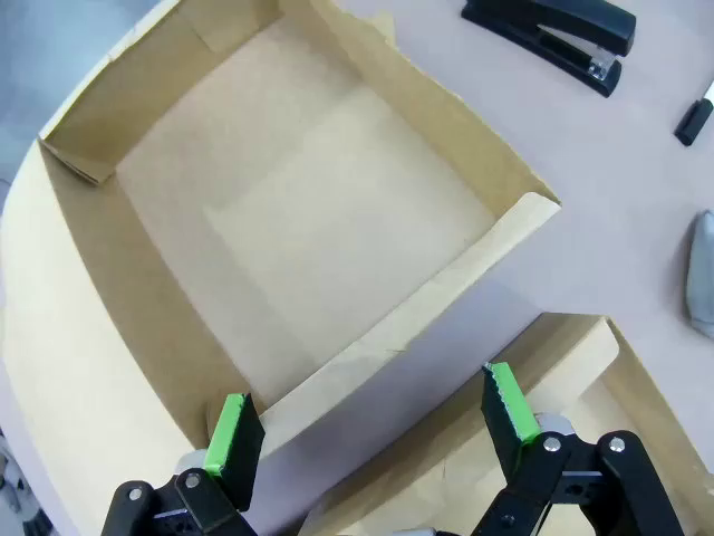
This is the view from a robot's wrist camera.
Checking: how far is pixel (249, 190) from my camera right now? 25 cm
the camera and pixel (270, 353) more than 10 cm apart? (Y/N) Y
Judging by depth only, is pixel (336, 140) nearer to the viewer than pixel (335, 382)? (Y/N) N
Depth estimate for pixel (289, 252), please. 25 cm
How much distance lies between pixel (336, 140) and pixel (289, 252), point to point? 8 cm
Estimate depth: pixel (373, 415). 23 cm
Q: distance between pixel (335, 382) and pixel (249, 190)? 15 cm
